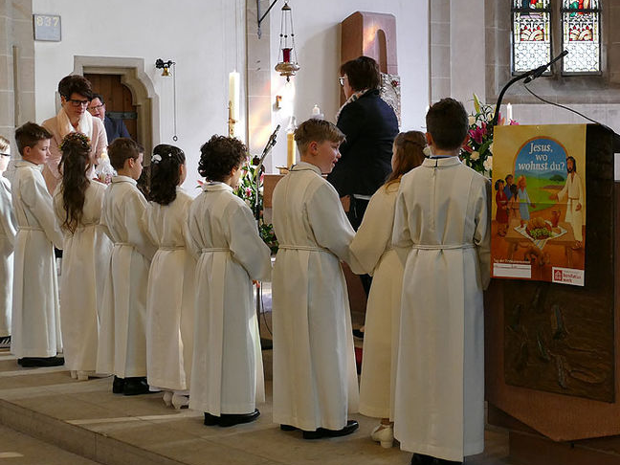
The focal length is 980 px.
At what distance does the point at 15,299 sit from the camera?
6.59 m

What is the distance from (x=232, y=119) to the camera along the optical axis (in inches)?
351

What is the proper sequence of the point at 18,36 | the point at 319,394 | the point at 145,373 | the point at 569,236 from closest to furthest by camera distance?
the point at 569,236, the point at 319,394, the point at 145,373, the point at 18,36

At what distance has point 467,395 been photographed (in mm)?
4004

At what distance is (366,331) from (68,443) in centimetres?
176

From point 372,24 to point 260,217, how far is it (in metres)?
6.83

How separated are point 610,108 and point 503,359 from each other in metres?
11.3

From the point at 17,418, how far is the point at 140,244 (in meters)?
1.18

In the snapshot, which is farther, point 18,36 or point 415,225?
point 18,36

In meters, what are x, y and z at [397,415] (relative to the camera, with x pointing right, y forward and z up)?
(0.37, 4.13, -0.77)

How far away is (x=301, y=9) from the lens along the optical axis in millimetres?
12418

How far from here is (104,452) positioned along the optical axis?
4909mm

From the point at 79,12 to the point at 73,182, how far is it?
505cm

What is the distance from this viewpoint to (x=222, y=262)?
4.91m

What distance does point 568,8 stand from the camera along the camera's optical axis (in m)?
15.0

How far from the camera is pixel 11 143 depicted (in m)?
9.80

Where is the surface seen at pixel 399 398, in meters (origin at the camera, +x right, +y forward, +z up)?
(0.38, 4.12, -0.70)

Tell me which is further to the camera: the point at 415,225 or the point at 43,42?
the point at 43,42

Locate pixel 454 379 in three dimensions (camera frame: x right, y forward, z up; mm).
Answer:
(592, 3994, -599)

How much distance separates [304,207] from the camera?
455cm

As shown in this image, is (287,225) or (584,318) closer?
(584,318)

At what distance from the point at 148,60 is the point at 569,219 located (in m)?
8.13

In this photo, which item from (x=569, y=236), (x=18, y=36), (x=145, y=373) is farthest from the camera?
(x=18, y=36)
